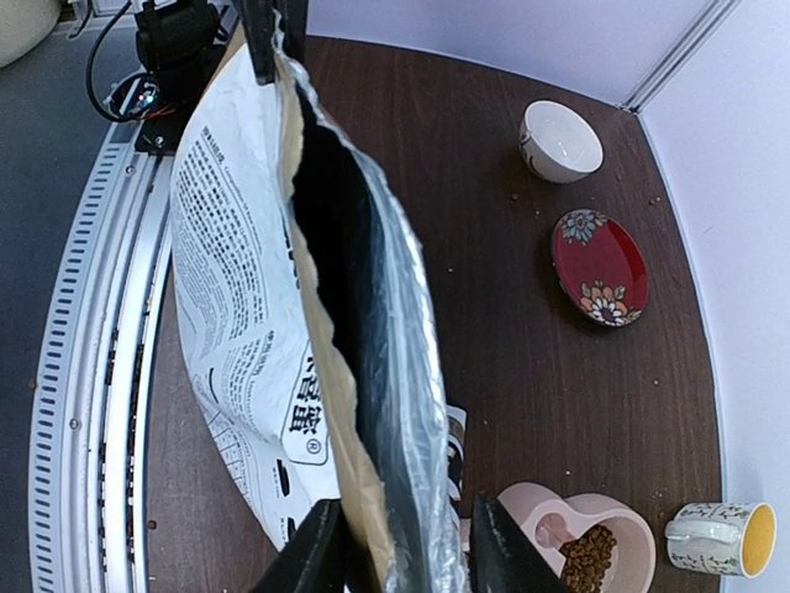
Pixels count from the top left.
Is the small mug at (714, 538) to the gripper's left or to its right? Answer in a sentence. To grasp the small mug at (714, 538), the jaws have to slide right.
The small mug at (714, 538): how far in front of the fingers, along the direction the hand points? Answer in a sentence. Depth-wise, along the approach, the small mug at (714, 538) lies in front of the fingers by 11.2 centimetres.
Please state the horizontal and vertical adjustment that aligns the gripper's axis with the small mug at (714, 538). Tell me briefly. Move the gripper 32.6 centimetres right and 26.8 centimetres down.
